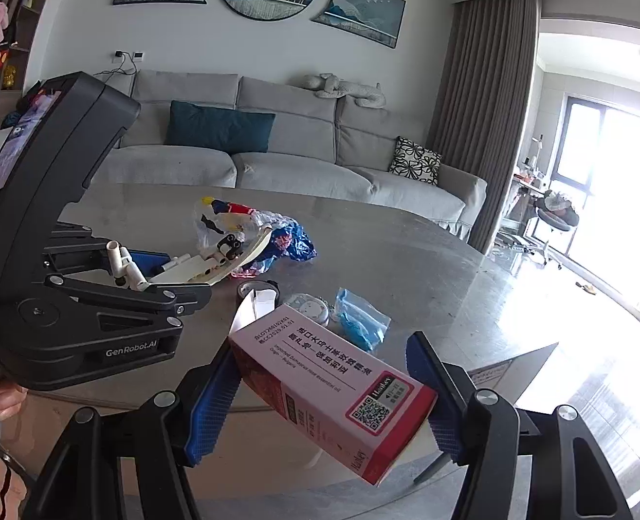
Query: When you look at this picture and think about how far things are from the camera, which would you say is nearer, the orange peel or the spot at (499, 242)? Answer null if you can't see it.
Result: null
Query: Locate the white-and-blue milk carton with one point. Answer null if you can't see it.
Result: null
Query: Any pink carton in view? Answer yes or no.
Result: Yes.
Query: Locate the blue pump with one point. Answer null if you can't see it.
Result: null
